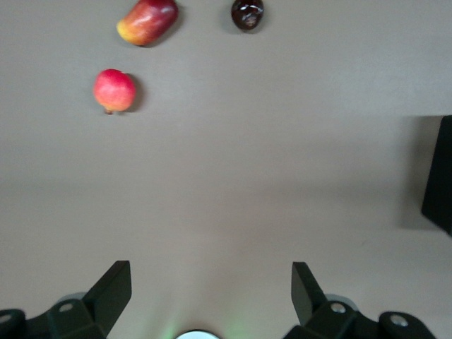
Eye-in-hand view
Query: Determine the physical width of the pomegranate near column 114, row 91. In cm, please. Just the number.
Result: 8
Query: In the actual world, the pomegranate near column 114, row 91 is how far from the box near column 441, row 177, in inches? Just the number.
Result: 26
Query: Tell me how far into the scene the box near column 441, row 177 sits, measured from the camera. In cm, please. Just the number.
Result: 55
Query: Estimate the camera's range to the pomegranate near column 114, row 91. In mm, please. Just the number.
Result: 513
